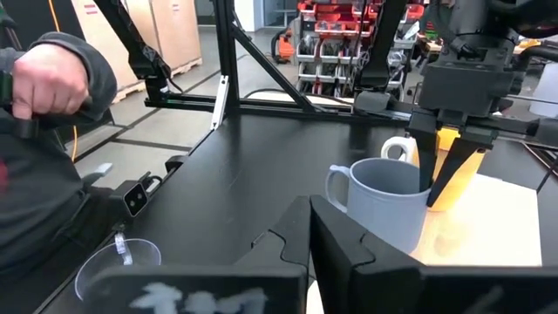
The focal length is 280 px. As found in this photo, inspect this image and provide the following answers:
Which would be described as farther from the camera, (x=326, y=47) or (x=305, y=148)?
(x=326, y=47)

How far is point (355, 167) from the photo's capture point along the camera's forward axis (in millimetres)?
314

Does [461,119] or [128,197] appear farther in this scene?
[128,197]

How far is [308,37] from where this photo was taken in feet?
6.694

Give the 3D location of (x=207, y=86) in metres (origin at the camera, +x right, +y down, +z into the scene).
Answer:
(-0.793, -0.777, 3.101)

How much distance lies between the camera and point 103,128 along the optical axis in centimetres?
239.6

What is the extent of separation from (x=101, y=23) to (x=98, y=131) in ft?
3.176

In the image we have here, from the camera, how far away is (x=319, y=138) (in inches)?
25.39

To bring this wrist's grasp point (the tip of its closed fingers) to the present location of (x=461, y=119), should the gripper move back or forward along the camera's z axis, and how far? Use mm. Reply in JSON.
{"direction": "forward", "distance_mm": 137}

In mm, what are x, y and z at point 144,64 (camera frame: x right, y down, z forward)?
(-349, -238, 722)

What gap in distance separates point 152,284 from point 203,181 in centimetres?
49.4

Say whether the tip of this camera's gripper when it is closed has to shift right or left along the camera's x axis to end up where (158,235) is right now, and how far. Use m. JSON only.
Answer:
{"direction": "left", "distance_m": 0.187}

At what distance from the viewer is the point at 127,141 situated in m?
2.201

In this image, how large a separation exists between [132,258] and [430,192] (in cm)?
31.2

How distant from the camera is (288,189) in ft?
1.607

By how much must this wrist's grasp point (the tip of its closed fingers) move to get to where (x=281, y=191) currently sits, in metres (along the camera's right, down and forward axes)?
(-0.009, 0.039, 0.377)

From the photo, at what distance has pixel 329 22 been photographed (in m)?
2.002

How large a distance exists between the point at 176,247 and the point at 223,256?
6.9 centimetres

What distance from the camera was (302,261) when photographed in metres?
0.059

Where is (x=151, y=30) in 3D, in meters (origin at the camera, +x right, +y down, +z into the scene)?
(-1.414, -1.389, 3.081)

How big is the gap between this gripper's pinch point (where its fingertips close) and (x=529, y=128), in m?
0.225

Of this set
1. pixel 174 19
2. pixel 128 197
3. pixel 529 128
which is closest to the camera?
pixel 529 128

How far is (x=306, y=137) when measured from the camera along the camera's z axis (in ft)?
2.133

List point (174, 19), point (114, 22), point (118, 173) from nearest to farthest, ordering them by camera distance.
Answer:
point (114, 22) → point (118, 173) → point (174, 19)

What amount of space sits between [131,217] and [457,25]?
46.9 cm

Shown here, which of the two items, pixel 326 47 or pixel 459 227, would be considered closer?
pixel 459 227

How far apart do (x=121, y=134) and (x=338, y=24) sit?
6.178 ft
